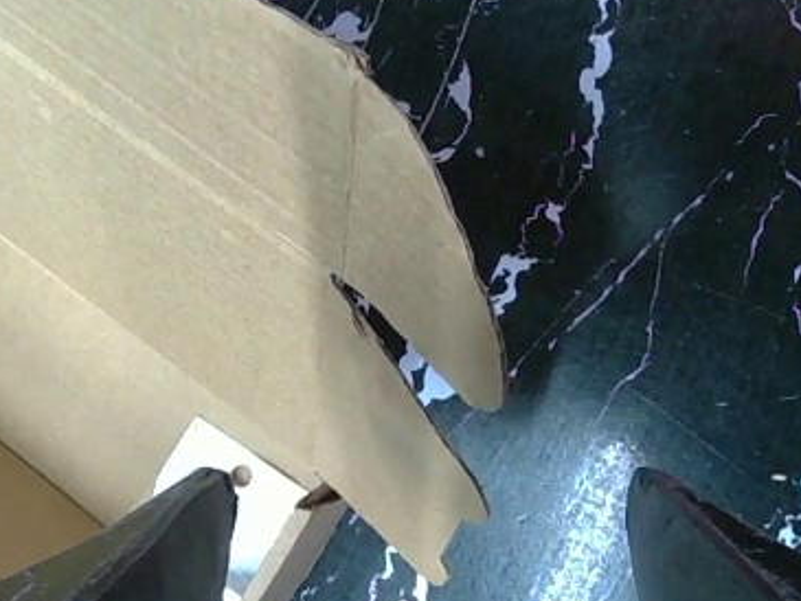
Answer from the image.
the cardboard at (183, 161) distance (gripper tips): 7 cm
